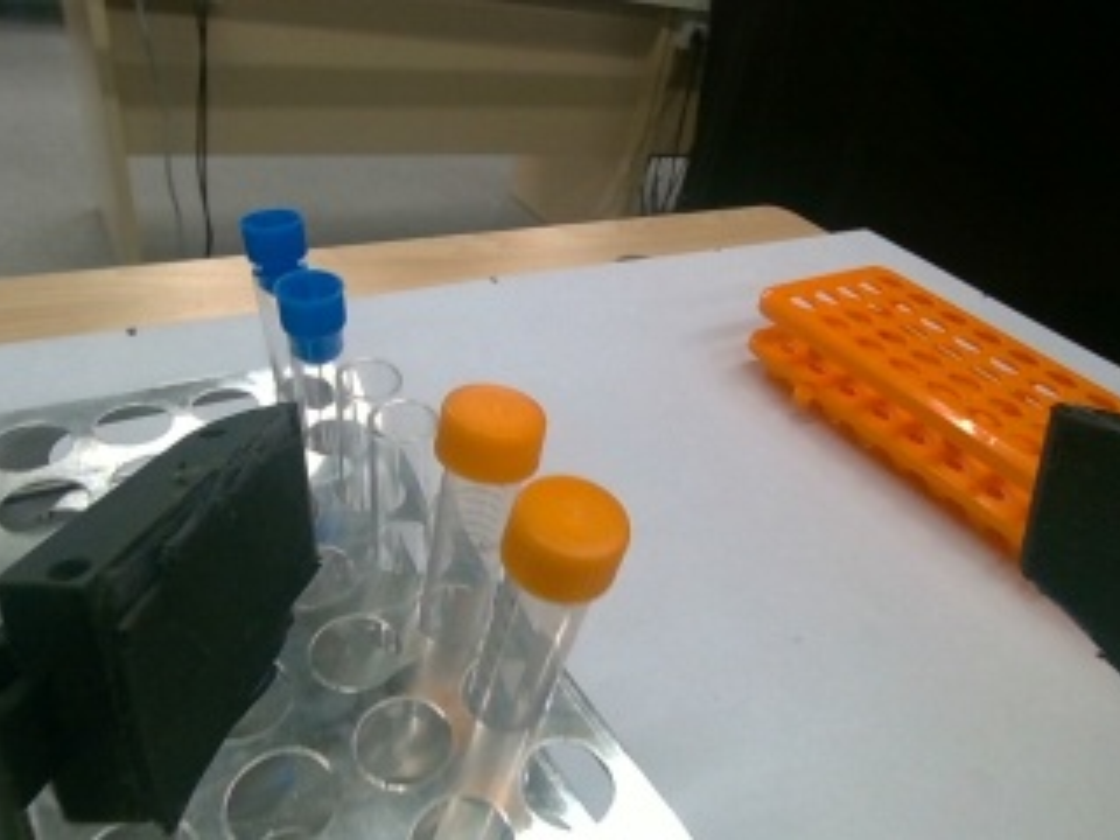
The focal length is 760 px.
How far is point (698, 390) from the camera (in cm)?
41.7
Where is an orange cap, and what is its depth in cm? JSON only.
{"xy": [565, 544], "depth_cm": 12.4}
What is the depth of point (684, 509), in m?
0.335
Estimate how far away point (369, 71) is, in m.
1.506
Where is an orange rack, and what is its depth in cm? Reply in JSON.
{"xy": [915, 376], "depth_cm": 37.5}
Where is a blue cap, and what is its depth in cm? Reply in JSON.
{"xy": [306, 288], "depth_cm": 18.1}
